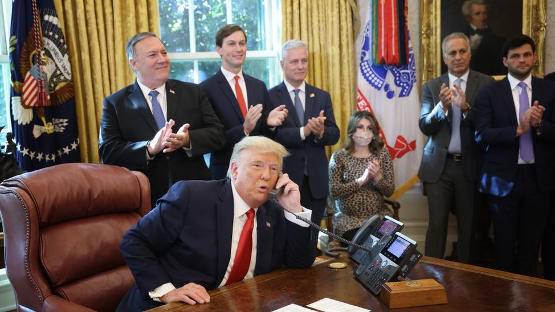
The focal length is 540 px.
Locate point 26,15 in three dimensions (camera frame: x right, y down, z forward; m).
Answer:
(-1.68, -0.94, 3.59)

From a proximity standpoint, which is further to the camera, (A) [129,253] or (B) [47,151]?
(B) [47,151]

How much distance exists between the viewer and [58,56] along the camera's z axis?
12.2ft

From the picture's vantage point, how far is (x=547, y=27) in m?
4.78

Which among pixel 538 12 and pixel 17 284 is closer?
pixel 17 284

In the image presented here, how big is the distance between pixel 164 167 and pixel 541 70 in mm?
3457

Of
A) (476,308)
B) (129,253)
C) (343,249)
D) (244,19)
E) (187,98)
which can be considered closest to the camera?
(476,308)

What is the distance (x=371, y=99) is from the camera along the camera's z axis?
4883 millimetres

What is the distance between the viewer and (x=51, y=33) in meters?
3.68

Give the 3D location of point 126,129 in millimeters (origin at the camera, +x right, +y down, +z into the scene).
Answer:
(-898, -158, 3205)

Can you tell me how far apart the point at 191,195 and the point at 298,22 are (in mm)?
2911

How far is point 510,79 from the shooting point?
12.5ft

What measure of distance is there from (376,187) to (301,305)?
2.38 m

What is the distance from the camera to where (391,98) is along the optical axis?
4.87m

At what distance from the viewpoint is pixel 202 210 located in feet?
7.15

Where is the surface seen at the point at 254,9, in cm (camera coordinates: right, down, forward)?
(-20, -133, 487)

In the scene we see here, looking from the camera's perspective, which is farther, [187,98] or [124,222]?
[187,98]

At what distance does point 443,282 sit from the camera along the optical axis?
2.04 meters

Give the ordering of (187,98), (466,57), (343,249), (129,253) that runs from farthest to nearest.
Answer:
1. (466,57)
2. (187,98)
3. (343,249)
4. (129,253)

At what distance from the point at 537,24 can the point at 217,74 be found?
114 inches

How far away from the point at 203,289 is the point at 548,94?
9.72 ft

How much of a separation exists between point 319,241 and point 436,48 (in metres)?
2.01

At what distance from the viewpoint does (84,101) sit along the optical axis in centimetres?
394
